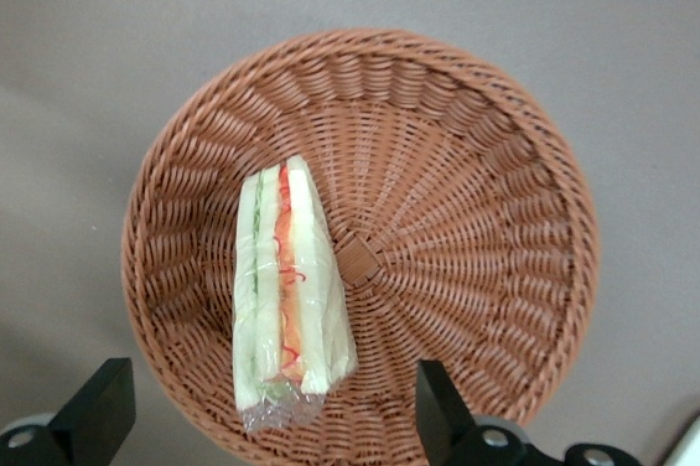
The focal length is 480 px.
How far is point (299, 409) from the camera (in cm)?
23.2
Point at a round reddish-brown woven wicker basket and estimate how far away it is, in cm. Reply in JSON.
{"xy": [460, 195], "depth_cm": 32.3}
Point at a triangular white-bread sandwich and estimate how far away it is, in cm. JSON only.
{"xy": [288, 285], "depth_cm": 25.8}
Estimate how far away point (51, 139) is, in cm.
34.4
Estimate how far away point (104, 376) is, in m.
0.133
